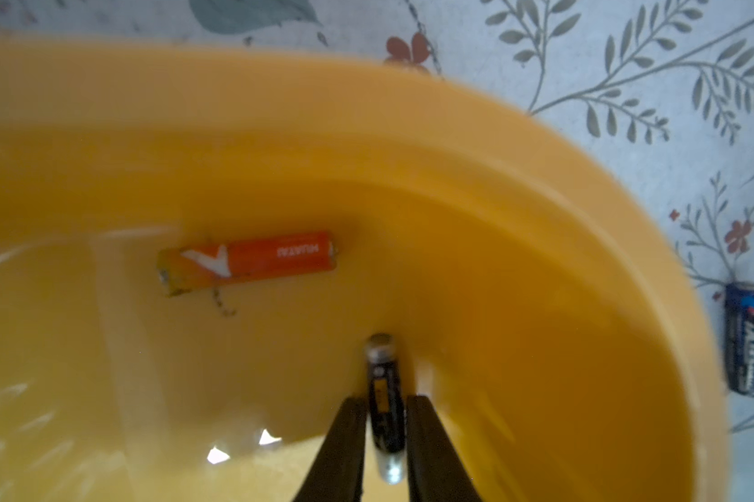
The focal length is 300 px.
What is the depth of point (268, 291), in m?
0.082
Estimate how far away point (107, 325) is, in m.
0.076
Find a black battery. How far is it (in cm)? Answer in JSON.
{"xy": [745, 295], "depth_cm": 11.5}
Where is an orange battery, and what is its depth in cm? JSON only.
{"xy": [204, 267], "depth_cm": 7.3}
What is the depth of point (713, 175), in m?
0.107
